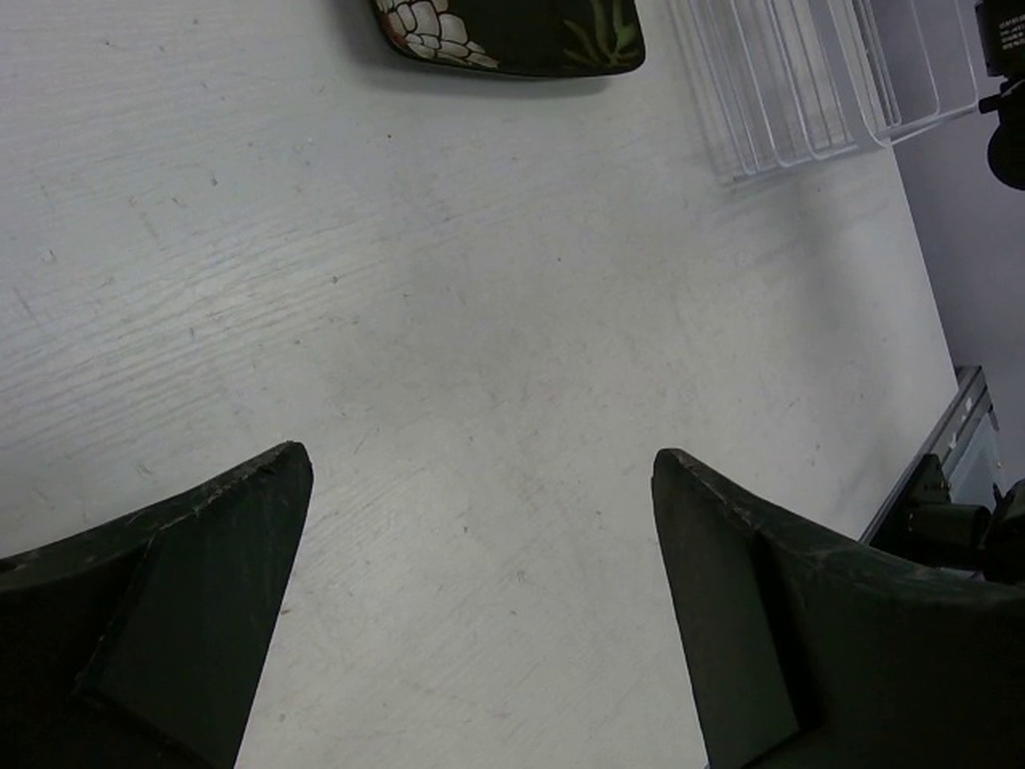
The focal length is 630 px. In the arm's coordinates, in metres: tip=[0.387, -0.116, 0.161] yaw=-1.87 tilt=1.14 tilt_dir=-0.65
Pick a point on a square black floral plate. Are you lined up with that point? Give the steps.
Square black floral plate: pixel (542, 39)
Where the gripper would land if lowered vertically: (278, 468)
Error right in the image: about 0.131 m
Error up in the image: about 0.248 m
Image right, in the arm's axes = (cos(yaw), sin(yaw)) = (cos(-1.87), sin(-1.87)) = (-0.295, -0.956)
Image up, in the arm's axes = (-sin(yaw), cos(yaw)) = (0.956, -0.295)
Move = error right * image right + error up * image up = 0.131 * (-0.295, -0.956) + 0.248 * (0.956, -0.295) = (0.198, -0.198) m
Goal = tip + move = (0.387, -0.116) + (0.198, -0.198) = (0.585, -0.314) m
Distance to move = sqrt(0.198^2 + (-0.198)^2) = 0.280 m
Lined up (within 0.02 m)? 0.280 >= 0.02, so no
